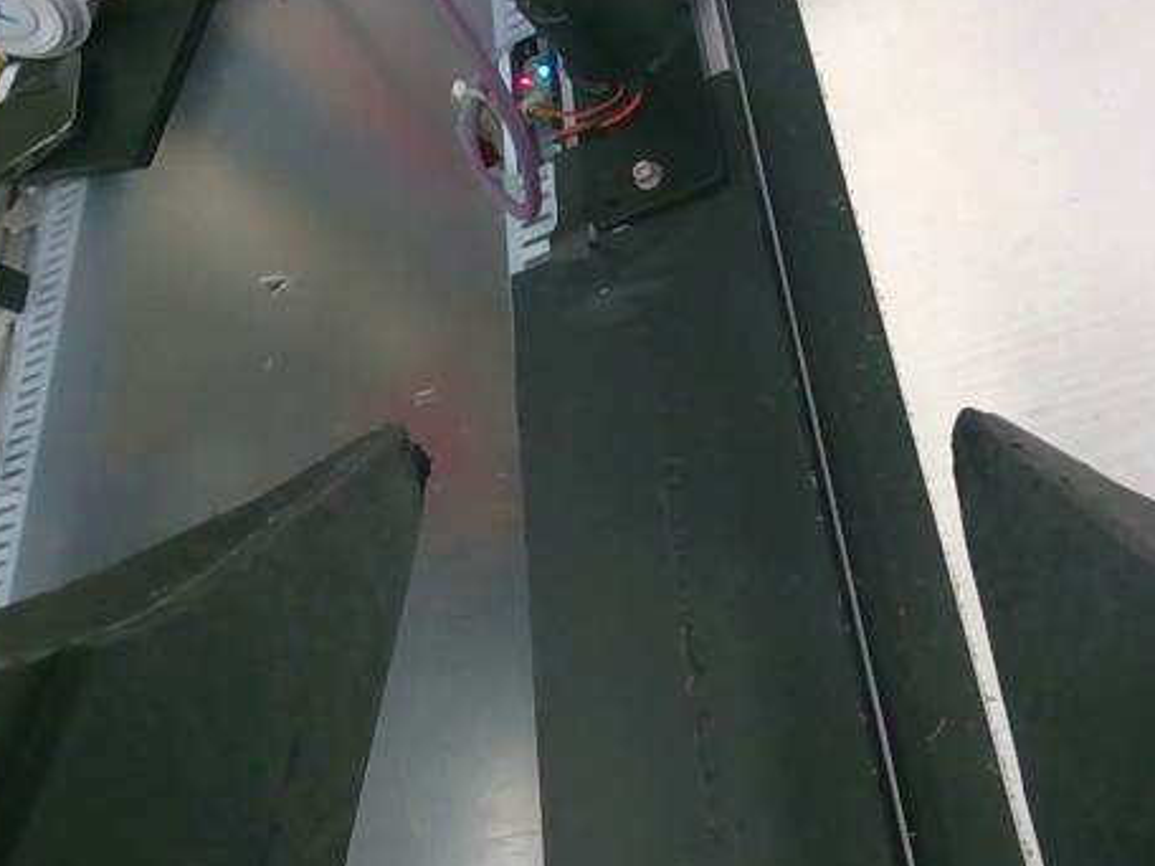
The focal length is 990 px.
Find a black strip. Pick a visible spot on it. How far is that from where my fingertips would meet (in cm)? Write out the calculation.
Where the fingertips would meet: pixel (687, 441), depth ≈ 14.9 cm
Black strip: pixel (966, 849), depth ≈ 30.2 cm
Ahead = object depth − fingertip depth = 30.2 − 14.9 = 15.3 cm
Right of the fingertips ≈ 8.4 cm
Down from the fingertips ≈ 14.4 cm
Straight-line distance = √(ahead² + right² + down²) = √(15.3² + 8.4² + 14.4²) = 22.6 cm
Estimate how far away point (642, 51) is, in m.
0.46
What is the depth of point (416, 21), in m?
0.58
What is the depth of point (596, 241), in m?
0.46
